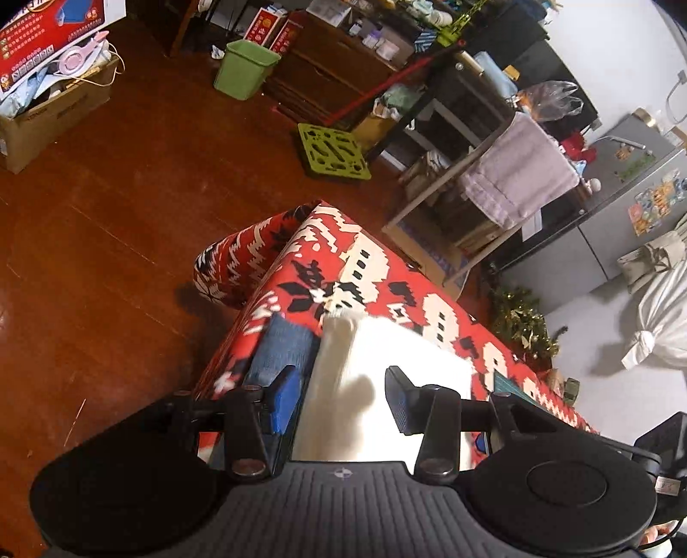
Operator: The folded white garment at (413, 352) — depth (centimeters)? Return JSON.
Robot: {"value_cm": 21.6}
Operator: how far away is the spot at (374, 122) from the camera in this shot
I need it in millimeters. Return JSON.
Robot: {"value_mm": 1330}
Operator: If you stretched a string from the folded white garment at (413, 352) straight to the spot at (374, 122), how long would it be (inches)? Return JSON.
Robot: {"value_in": 55.7}
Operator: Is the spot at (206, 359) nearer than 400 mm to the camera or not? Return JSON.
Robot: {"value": false}
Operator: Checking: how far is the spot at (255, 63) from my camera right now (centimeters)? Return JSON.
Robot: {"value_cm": 103.6}
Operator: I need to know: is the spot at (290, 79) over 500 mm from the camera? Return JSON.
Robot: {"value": true}
